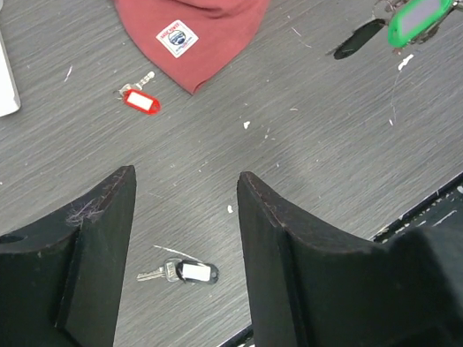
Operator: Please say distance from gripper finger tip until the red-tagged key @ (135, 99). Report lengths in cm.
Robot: 30.3
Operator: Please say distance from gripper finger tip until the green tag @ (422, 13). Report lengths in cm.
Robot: 20.5
